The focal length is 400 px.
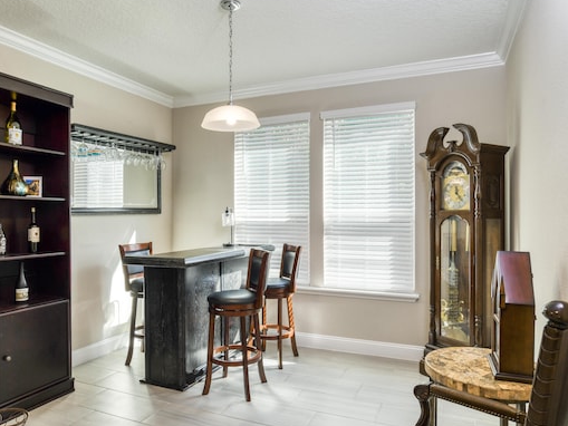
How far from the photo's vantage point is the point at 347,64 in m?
3.85

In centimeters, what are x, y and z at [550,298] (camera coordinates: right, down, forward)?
(127, 41, 198)

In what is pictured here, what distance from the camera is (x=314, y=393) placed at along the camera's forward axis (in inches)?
123

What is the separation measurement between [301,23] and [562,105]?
1.92 meters

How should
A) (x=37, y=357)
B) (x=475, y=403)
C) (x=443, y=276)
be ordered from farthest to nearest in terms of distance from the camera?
(x=443, y=276) → (x=37, y=357) → (x=475, y=403)

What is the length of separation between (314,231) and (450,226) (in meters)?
1.36

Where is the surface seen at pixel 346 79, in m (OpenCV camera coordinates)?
(0.62, -1.34, 4.11)

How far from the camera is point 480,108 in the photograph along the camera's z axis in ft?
12.2

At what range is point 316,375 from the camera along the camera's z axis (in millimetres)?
3472

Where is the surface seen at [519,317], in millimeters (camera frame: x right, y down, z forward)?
(943, 420, 1652)

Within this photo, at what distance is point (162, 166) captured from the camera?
4.72 metres

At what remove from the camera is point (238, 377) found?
3.37 m

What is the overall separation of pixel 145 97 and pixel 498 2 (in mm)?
3493

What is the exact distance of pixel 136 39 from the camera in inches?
128

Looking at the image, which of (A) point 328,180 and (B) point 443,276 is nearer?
(B) point 443,276

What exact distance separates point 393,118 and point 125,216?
9.64ft

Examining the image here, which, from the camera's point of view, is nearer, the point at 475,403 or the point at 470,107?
the point at 475,403

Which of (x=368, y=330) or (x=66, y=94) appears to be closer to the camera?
(x=66, y=94)

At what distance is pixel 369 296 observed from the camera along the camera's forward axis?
13.1ft

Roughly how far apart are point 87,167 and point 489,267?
365 cm

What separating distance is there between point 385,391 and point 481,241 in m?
1.38

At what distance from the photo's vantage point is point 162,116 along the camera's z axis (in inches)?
190

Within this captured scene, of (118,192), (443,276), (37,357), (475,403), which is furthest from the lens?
(118,192)
